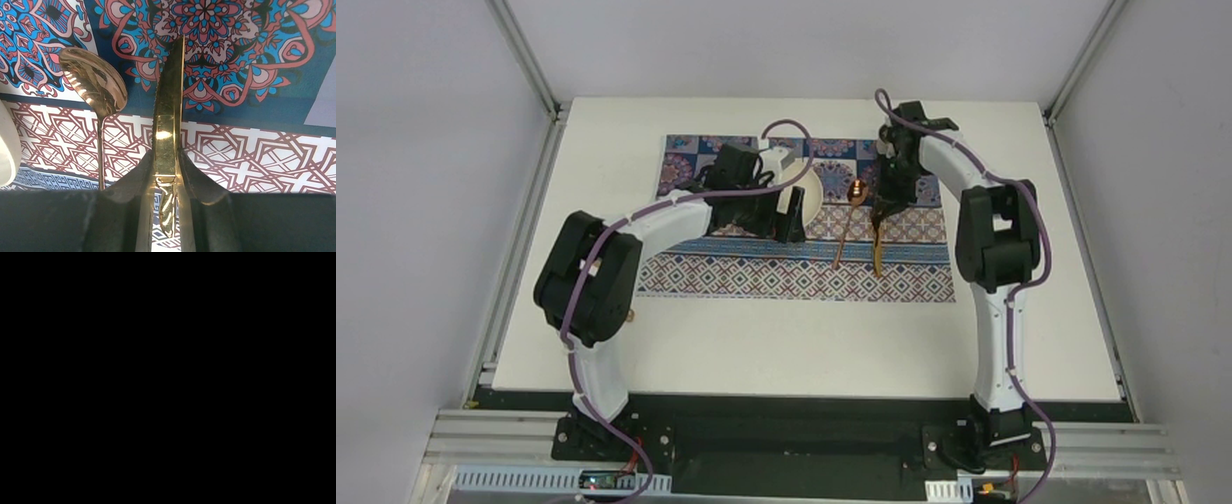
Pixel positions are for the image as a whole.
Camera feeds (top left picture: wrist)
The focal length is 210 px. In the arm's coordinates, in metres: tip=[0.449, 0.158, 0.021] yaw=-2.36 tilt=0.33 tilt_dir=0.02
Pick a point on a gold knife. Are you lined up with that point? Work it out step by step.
Gold knife: pixel (169, 100)
Where the gripper would land: (166, 152)
Error right in the image ≈ 0.003 m
Error up in the image ≈ 0.046 m
Image right, in the arm's axes = (cos(yaw), sin(yaw)) = (cos(-2.36), sin(-2.36)) = (-0.710, -0.704)
Image up, in the arm's axes = (-sin(yaw), cos(yaw)) = (0.704, -0.710)
Move = error right × image right + error up × image up = 0.003 × (-0.710, -0.704) + 0.046 × (0.704, -0.710) = (0.030, -0.035) m
Goal = tip + move = (0.449, 0.158) + (0.030, -0.035) = (0.479, 0.123) m
Distance to move = √(0.030² + (-0.035)²) = 0.046 m
Lined up (within 0.02 m)? 0.046 ≥ 0.02, so no
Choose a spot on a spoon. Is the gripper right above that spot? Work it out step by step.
Spoon: pixel (95, 84)
Where the gripper would land: (166, 152)
Error right in the image ≈ -0.035 m
Error up in the image ≈ 0.057 m
Image right, in the arm's axes = (cos(yaw), sin(yaw)) = (cos(-2.36), sin(-2.36)) = (-0.710, -0.704)
Image up, in the arm's axes = (-sin(yaw), cos(yaw)) = (0.704, -0.710)
Move = error right × image right + error up × image up = -0.035 × (-0.710, -0.704) + 0.057 × (0.704, -0.710) = (0.065, -0.016) m
Goal = tip + move = (0.449, 0.158) + (0.065, -0.016) = (0.514, 0.142) m
Distance to move = √(0.065² + (-0.016)²) = 0.067 m
Lined up (within 0.02 m)? 0.067 ≥ 0.02, so no
